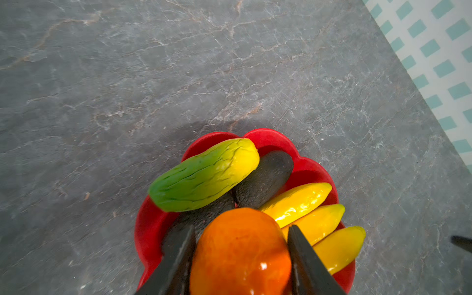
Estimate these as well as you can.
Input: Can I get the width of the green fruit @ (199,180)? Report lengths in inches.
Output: 1.9
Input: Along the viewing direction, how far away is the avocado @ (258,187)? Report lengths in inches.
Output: 8.2
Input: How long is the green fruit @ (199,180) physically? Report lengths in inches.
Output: 4.6
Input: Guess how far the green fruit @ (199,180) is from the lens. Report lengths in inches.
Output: 6.5
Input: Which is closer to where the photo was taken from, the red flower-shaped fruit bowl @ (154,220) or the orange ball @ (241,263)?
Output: orange ball
